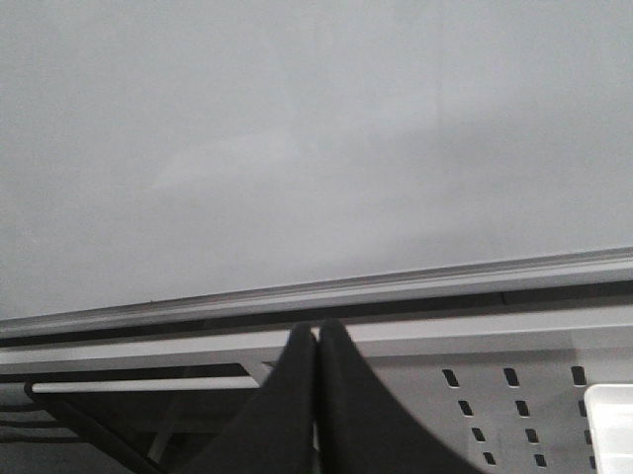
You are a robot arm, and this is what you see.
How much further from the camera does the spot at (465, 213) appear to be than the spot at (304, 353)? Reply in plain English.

The spot at (465, 213) is farther by 14.5cm.

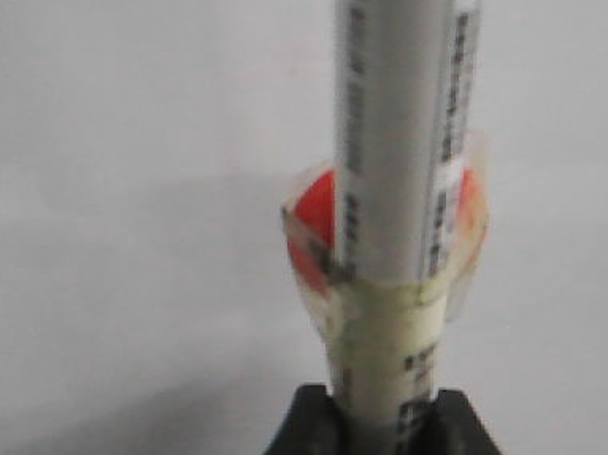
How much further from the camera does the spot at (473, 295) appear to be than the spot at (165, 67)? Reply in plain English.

The spot at (473, 295) is farther by 3.9cm.

